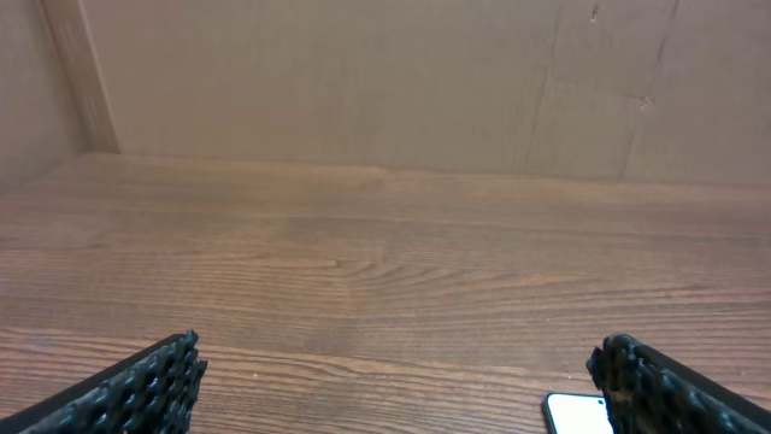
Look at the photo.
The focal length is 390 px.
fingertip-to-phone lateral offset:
right: 4.1 centimeters
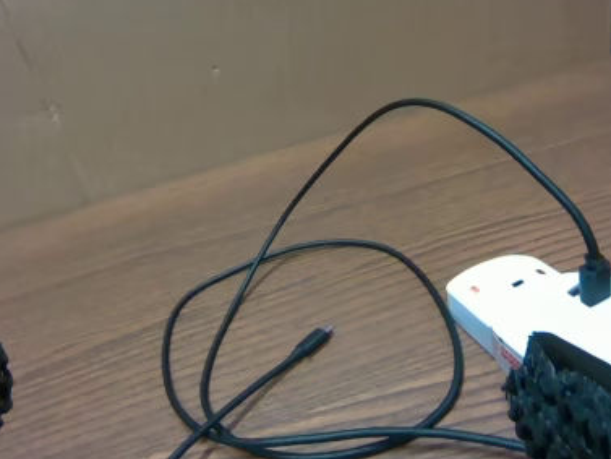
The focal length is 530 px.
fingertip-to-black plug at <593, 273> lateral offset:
right: 16.1 centimeters
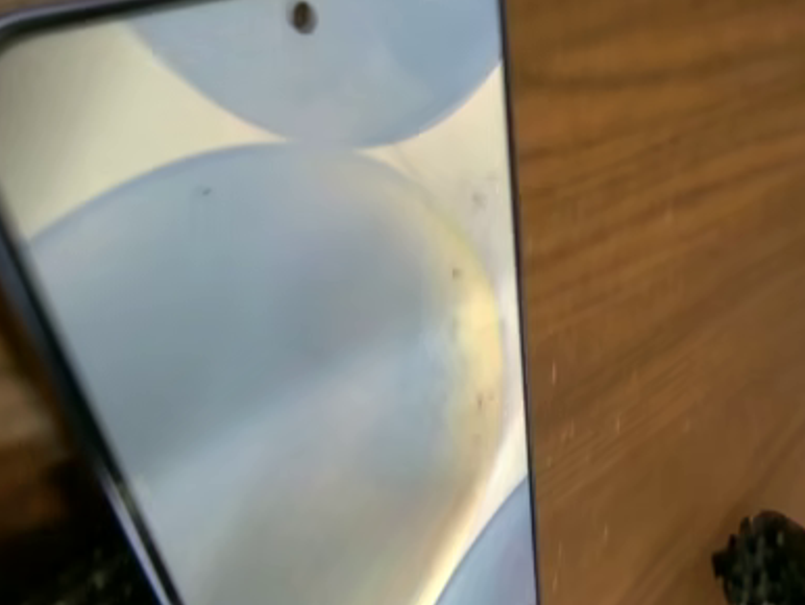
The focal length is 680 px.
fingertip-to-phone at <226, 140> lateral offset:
left: 2.1 centimeters
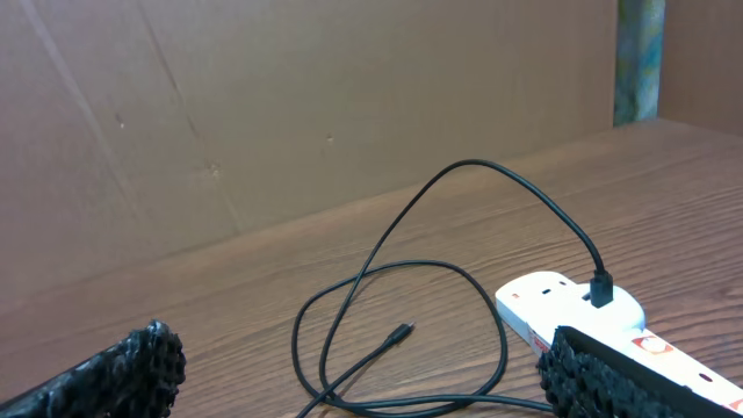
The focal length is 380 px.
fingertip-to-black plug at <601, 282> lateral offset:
right: 16.0 centimeters
